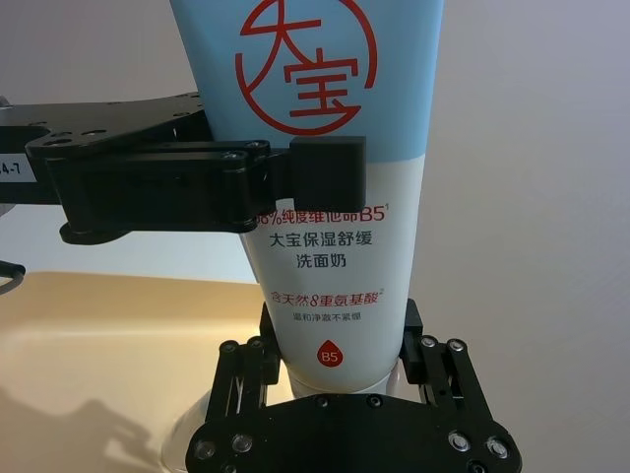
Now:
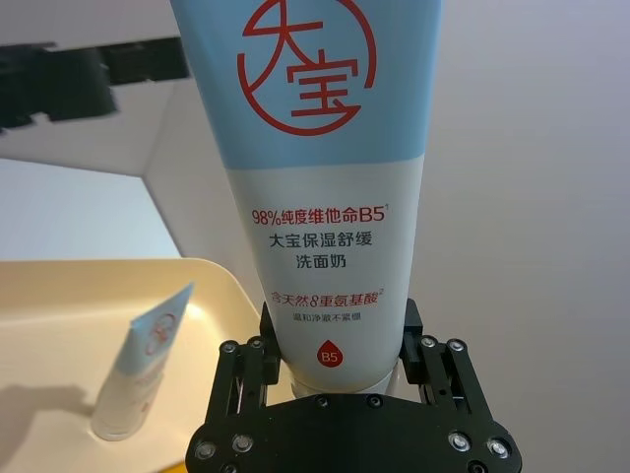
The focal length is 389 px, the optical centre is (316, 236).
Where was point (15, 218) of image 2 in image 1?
hidden
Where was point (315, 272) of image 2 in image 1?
moved
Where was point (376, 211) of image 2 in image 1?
moved
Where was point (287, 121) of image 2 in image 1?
moved
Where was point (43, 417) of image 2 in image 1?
[118, 440]
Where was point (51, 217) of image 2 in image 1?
hidden
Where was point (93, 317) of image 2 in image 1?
[169, 334]
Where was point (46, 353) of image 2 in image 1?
[124, 369]
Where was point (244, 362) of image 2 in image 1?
on the gripper
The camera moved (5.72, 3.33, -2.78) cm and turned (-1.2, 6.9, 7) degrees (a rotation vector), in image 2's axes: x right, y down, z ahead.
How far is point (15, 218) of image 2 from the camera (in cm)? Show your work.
Same point in image 1: hidden, so can't triangulate
Depth ≈ 54.2 cm
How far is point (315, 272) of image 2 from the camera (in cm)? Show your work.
Same point in image 1: it moved, so can't triangulate
Depth ≈ 12.3 cm
